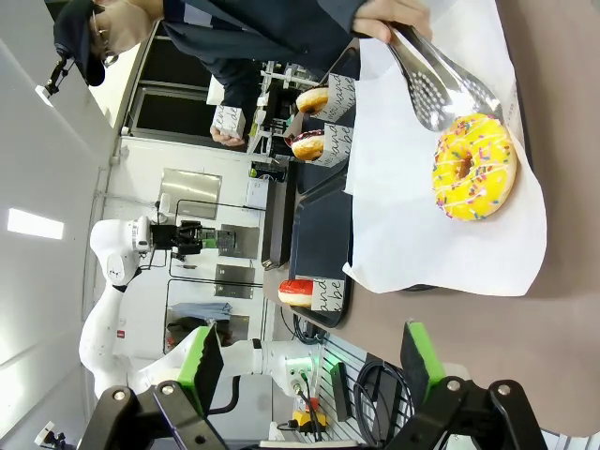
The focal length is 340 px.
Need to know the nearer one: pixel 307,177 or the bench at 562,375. The bench at 562,375.
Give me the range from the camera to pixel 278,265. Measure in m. Around 0.806 m.
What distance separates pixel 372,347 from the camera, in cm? Around 43.4 cm.
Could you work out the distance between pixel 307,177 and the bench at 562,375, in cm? Around 58.8 cm.
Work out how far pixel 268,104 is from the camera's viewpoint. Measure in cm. Around 142.7 cm.
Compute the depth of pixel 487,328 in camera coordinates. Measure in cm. Around 25.3 cm.
